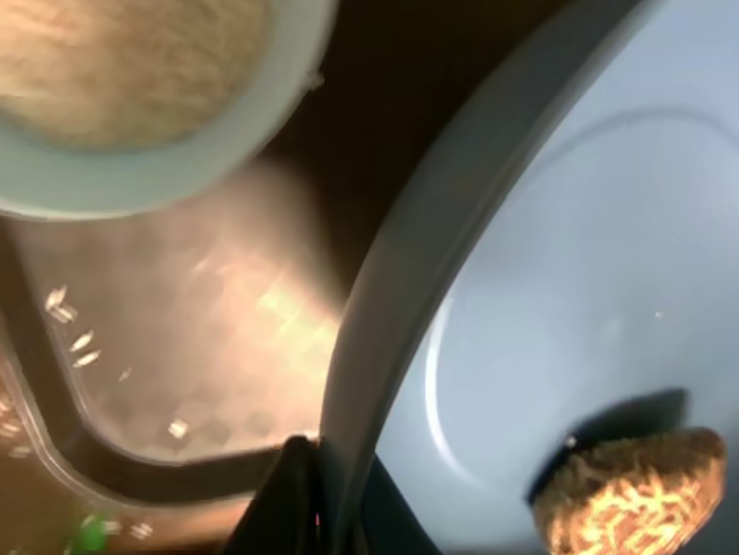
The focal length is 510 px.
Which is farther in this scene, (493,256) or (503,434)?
(503,434)

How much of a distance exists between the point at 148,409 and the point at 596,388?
0.156 metres

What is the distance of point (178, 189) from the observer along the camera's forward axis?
145mm

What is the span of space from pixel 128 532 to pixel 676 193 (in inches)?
9.28

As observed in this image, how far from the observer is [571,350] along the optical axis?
14.0cm

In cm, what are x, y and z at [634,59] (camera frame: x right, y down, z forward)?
(5.2, -4.3, 10.6)

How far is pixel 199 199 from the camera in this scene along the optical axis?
0.166m

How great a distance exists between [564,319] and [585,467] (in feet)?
0.151

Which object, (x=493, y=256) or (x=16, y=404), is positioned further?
(x=16, y=404)

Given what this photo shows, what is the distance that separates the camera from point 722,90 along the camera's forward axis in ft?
0.390

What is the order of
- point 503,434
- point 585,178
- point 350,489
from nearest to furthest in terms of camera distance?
point 350,489, point 585,178, point 503,434

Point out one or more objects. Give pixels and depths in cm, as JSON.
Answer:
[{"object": "dish", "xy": [577, 279], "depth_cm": 13.0}]

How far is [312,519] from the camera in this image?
0.071 metres

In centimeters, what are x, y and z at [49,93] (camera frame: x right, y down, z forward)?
(-8.9, -5.1, 13.4)

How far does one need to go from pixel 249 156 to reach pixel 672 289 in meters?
0.129

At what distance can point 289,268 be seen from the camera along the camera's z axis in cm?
18.2

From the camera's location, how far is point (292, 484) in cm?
7.1

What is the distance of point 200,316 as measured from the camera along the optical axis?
181 millimetres
